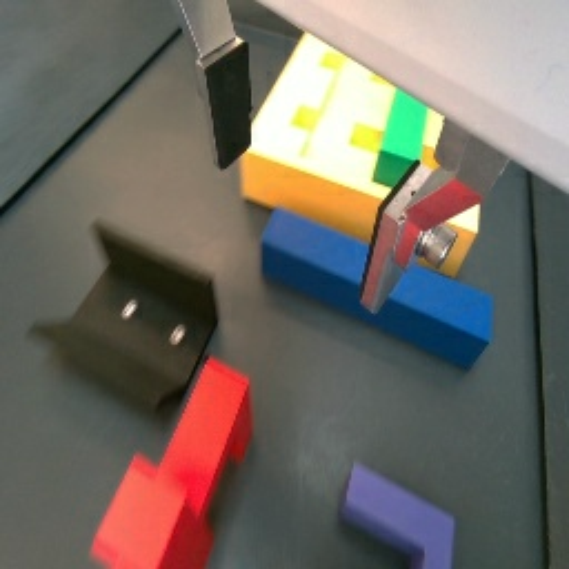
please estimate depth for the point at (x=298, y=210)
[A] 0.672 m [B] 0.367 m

[B]

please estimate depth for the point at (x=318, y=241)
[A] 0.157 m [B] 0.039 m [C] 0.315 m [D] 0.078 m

[C]

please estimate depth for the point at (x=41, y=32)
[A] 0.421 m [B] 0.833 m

[A]

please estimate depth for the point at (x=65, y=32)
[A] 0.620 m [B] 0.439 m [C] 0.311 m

[B]

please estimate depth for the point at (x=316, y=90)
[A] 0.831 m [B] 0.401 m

[B]

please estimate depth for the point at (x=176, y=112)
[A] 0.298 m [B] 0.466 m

[B]

